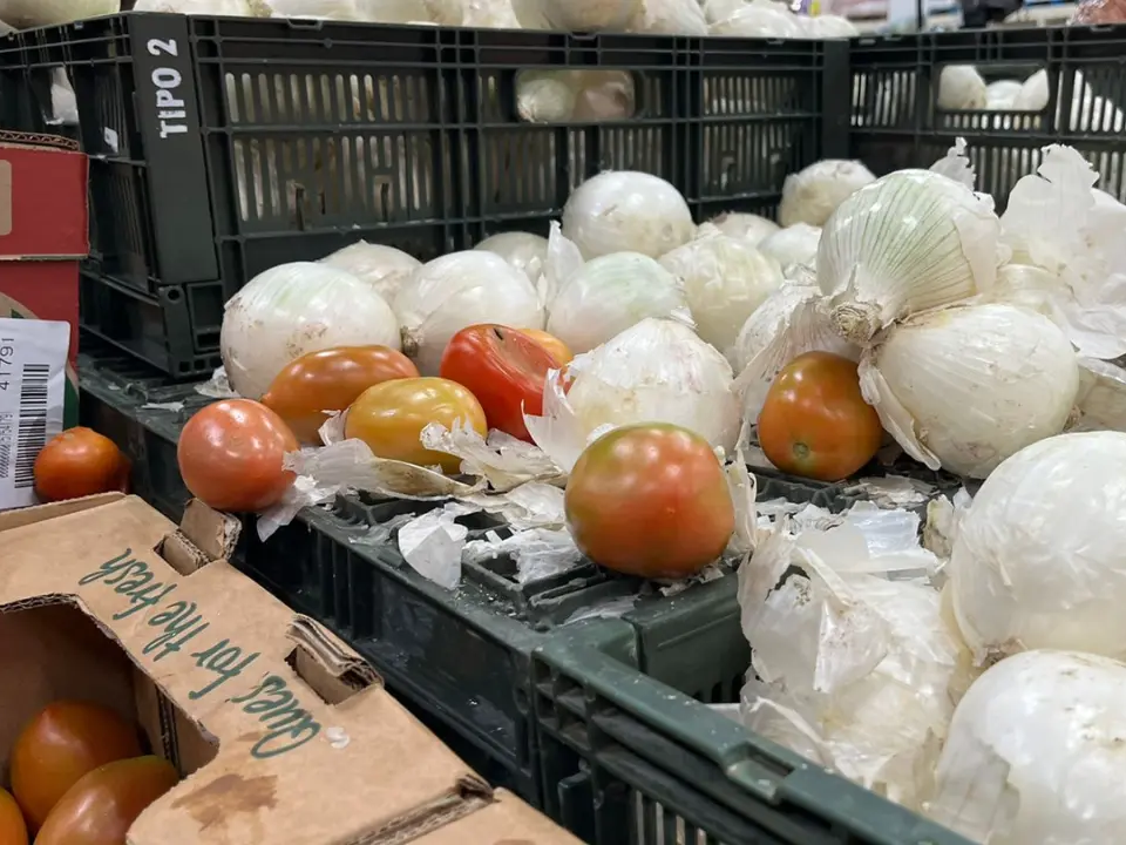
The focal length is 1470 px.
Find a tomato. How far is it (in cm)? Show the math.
Position in the image: (650, 501)
Endpoints: (569, 482), (734, 520)
Size in pixels = √((734 − 569)² + (520 − 482)²) = 169 px
Physical size ≈ 6.3 cm
Distance from the camera = focal length × physical size / size in pixels = 1470 × 6.3 / 169 = 54.8 cm
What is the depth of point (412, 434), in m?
0.662
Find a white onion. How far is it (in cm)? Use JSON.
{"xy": [1099, 763], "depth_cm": 41.6}
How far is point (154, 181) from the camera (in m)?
0.821
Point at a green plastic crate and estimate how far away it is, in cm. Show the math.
Position in the image: (686, 759)
Endpoints: (536, 700), (969, 844)
Size in pixels = √((969 − 536)² + (844 − 700)²) = 456 px
Physical size ≈ 13.8 cm
Distance from the camera = focal length × physical size / size in pixels = 1470 × 13.8 / 456 = 44.5 cm
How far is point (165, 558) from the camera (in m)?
0.621
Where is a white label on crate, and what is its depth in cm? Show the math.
Position in the image: (165, 90)
Endpoints: (161, 38), (173, 134)
Size in pixels = √((173 − 161)² + (134 − 38)²) = 97 px
Physical size ≈ 5.4 cm
Distance from the camera = focal length × physical size / size in pixels = 1470 × 5.4 / 97 = 81.8 cm
